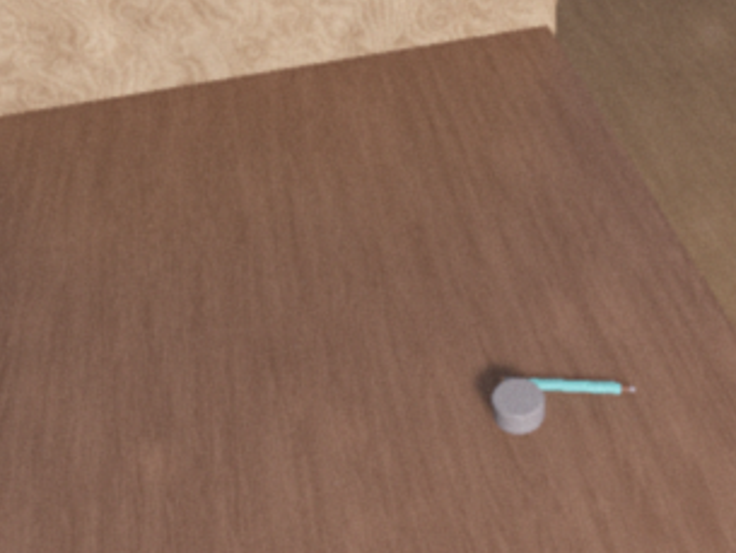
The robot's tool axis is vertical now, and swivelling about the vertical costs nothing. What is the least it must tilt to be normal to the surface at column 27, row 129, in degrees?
0°.
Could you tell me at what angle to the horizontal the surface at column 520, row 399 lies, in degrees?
0°.
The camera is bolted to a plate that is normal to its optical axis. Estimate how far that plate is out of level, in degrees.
49°.
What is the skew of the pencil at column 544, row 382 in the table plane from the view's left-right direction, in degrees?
10°.
